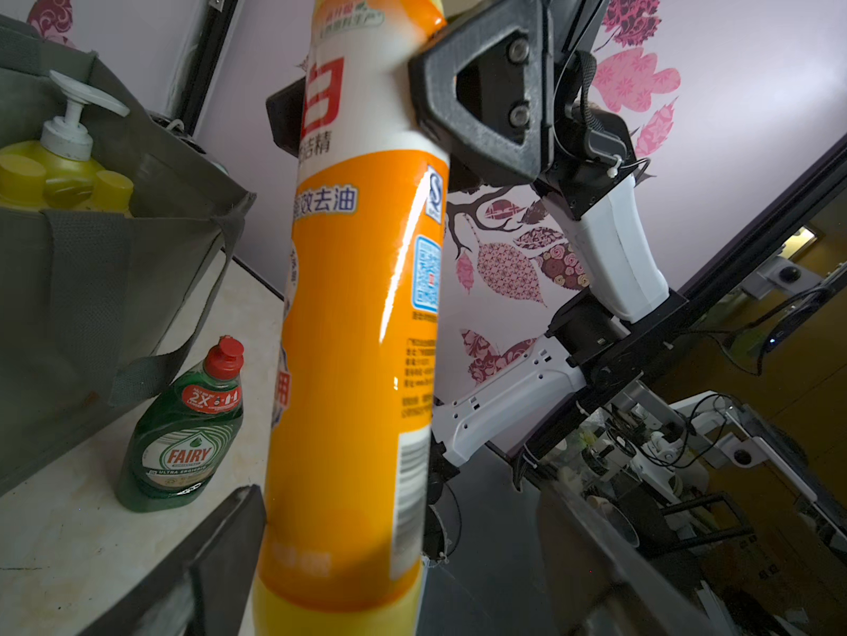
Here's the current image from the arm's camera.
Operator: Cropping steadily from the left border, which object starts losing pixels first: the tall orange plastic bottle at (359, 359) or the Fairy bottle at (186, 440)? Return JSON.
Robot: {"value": "the Fairy bottle"}
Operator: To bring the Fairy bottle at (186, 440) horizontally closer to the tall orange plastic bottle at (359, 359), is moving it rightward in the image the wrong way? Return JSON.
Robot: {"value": "no"}
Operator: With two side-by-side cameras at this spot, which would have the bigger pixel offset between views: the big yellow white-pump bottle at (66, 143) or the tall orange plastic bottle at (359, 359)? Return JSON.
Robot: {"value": "the tall orange plastic bottle"}
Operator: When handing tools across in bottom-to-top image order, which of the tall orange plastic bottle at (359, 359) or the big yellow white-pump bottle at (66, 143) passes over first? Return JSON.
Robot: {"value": "the tall orange plastic bottle"}
